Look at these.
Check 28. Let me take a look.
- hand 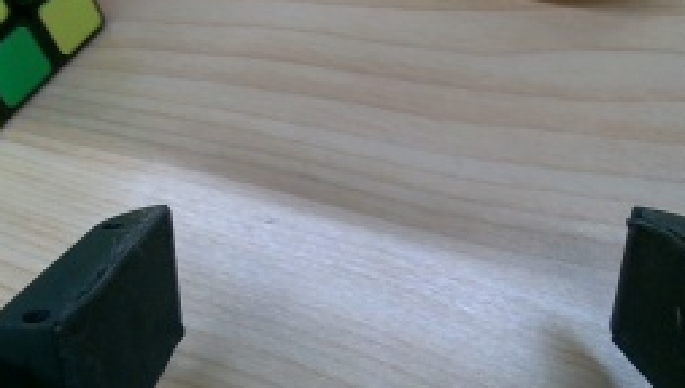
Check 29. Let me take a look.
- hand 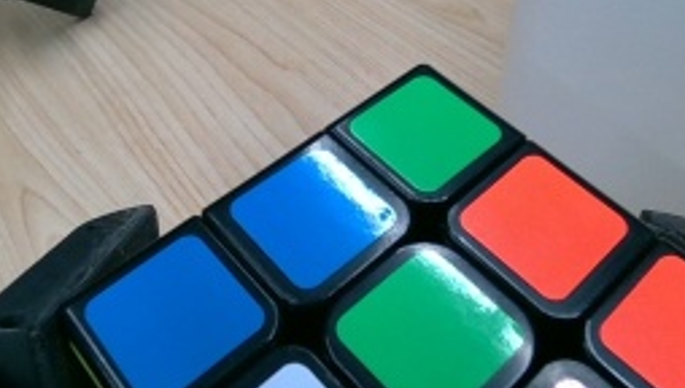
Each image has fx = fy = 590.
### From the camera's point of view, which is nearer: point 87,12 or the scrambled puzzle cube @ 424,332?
the scrambled puzzle cube @ 424,332

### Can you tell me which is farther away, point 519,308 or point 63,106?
point 63,106

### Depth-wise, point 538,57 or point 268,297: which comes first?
point 268,297

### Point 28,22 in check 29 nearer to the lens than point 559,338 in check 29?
no

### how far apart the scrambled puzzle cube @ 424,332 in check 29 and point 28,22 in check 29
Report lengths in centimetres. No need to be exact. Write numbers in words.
thirty-three centimetres

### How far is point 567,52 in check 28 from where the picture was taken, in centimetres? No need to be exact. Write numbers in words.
fifteen centimetres

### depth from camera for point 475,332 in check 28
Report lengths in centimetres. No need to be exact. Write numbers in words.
eleven centimetres

